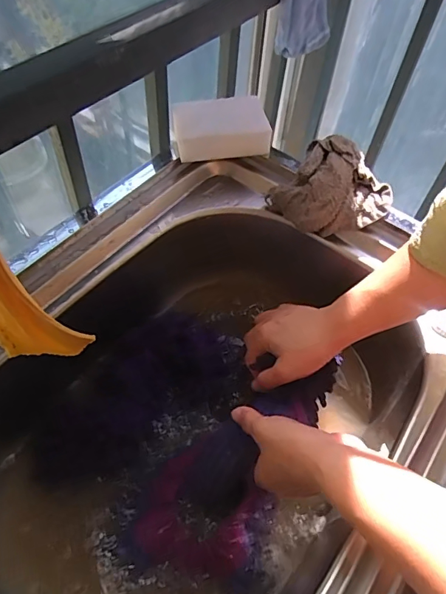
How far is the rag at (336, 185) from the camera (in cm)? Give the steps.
Opposite edges: (362, 153), (296, 227)
Actual span ≈ 10.6 cm
Span in pixels = √((362 − 296)² + (227 − 153)²) = 99 px
Focal length ≈ 450 px
Depth = focal length × actual span / span in pixels = 450 × 10.6 / 99 = 48.2 cm
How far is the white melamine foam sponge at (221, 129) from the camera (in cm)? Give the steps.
Opposite edges: (173, 135), (270, 125)
Actual span ≈ 11.1 cm
Span in pixels = √((270 − 173)² + (135 − 125)²) = 98 px
Depth = focal length × actual span / span in pixels = 450 × 11.1 / 98 = 51.0 cm
